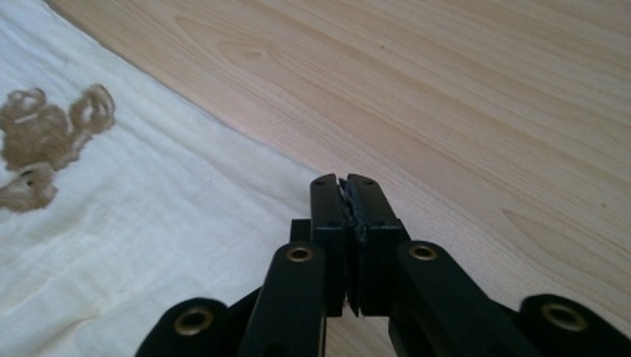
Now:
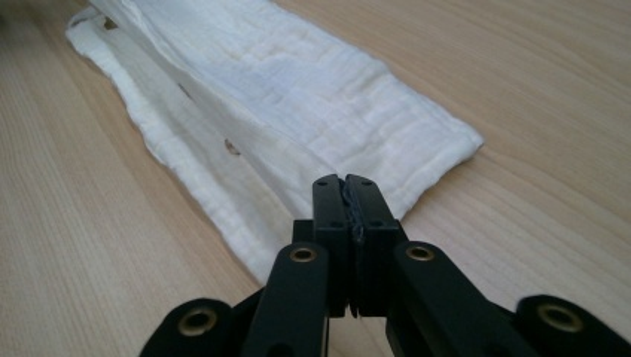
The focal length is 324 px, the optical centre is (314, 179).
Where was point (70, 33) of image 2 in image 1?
out of view
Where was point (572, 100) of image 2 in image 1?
hidden
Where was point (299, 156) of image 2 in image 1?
moved
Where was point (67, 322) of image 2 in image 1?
out of view
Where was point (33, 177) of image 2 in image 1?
out of view
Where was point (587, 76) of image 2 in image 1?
hidden
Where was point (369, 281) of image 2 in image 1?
on the gripper
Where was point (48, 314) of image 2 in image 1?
out of view
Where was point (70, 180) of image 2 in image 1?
out of view
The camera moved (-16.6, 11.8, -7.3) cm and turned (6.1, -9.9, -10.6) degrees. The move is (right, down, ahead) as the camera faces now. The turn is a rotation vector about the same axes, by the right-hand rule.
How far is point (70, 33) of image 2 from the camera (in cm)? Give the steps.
Same point in image 1: out of view, so can't triangulate
Estimated depth ≈ 25.4 cm
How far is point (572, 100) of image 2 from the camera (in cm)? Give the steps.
Same point in image 1: hidden, so can't triangulate
Estimated depth ≈ 19.4 cm
